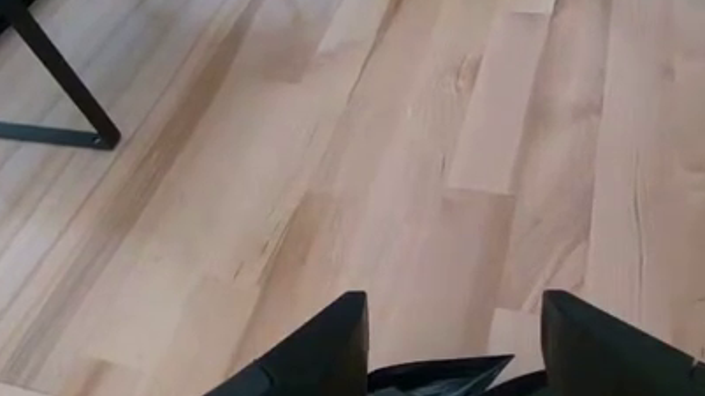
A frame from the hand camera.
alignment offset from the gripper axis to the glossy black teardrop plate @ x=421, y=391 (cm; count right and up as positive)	(0, -12)
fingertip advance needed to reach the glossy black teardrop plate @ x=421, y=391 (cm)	14
